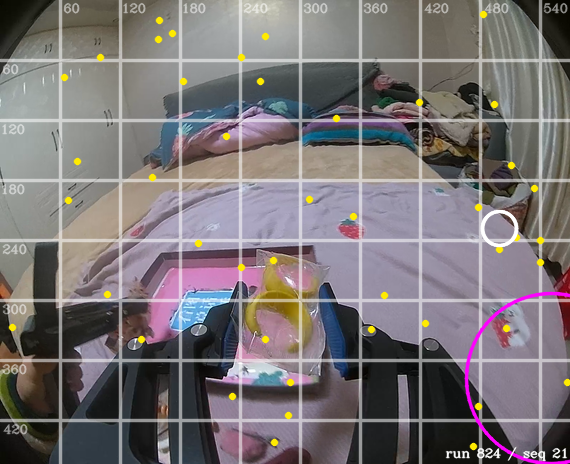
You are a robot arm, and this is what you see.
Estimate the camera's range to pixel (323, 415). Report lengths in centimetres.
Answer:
around 17cm
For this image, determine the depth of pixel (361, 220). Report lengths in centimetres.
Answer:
around 45cm
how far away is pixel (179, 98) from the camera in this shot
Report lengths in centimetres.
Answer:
around 178cm
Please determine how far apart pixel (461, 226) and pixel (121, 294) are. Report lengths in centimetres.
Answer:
around 75cm
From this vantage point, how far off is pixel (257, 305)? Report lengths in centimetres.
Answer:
around 11cm
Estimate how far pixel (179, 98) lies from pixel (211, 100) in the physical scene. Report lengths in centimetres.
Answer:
around 41cm
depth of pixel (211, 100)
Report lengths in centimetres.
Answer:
around 176cm
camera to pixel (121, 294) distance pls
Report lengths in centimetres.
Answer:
around 35cm
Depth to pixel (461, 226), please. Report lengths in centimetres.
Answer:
around 37cm
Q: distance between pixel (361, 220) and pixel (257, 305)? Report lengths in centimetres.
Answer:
around 39cm
